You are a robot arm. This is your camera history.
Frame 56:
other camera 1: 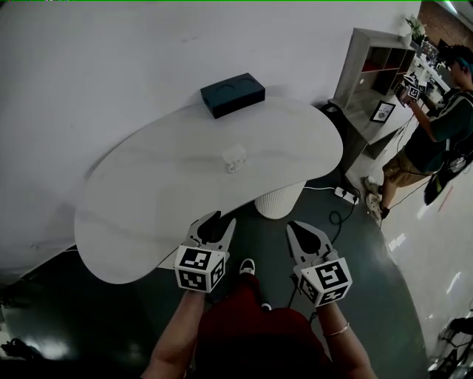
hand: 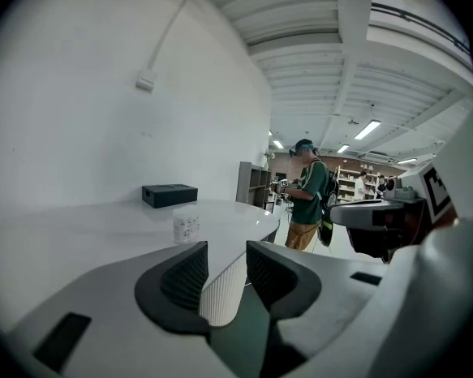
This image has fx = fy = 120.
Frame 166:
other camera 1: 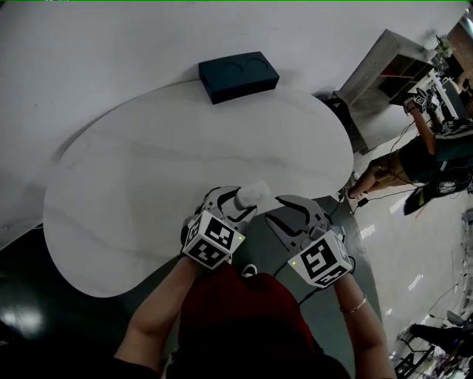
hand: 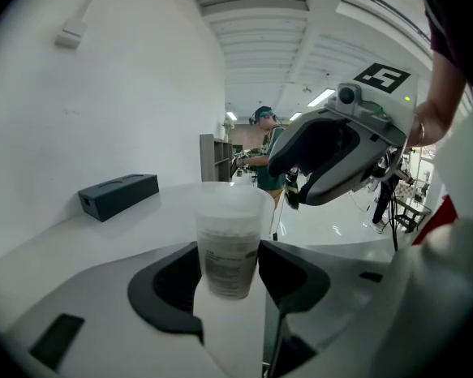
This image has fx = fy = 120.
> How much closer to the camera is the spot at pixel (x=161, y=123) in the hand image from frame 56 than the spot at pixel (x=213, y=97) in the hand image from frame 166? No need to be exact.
700 mm
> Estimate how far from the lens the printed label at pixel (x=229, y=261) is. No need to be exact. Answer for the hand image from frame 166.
about 75 mm
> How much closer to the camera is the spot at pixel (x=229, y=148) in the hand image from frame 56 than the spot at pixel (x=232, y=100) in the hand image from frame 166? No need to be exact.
2173 mm
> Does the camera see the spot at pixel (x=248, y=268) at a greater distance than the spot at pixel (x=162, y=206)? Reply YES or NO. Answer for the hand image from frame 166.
NO
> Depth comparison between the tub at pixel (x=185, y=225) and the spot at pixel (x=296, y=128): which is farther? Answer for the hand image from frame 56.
the spot at pixel (x=296, y=128)
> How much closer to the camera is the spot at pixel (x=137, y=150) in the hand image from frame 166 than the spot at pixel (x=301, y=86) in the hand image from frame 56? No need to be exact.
1242 mm
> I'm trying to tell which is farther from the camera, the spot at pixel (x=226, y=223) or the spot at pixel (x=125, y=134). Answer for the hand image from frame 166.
the spot at pixel (x=125, y=134)
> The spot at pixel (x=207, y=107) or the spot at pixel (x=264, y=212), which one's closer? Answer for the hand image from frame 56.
the spot at pixel (x=264, y=212)
